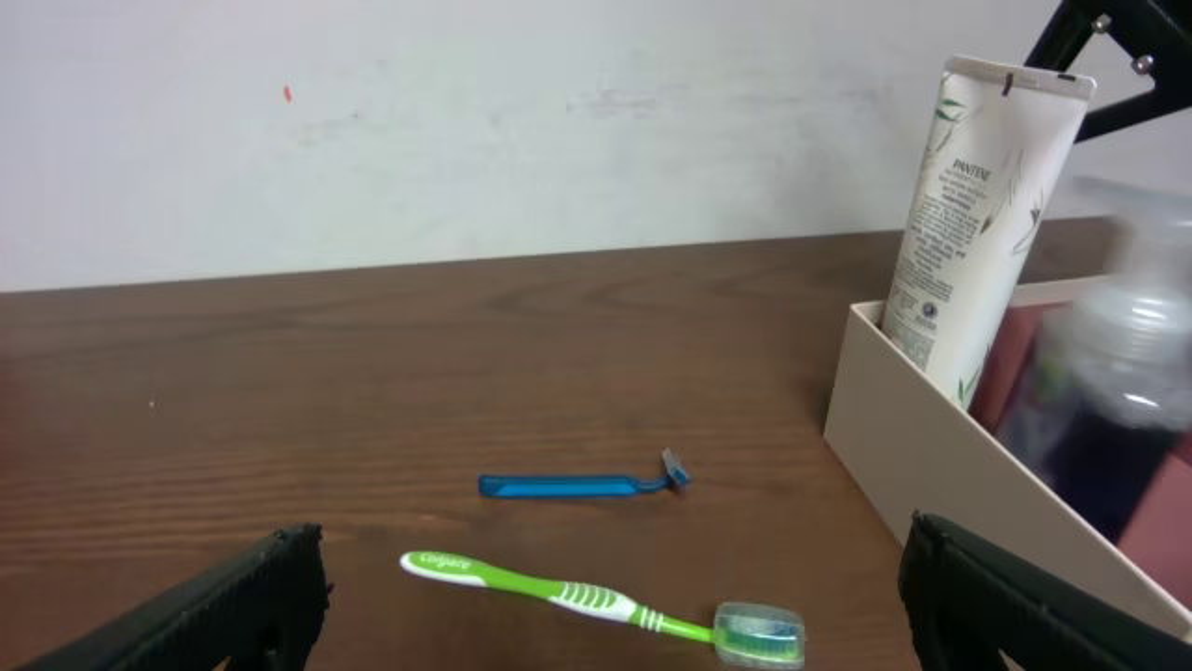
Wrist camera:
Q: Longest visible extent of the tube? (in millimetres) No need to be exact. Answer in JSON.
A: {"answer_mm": 129}
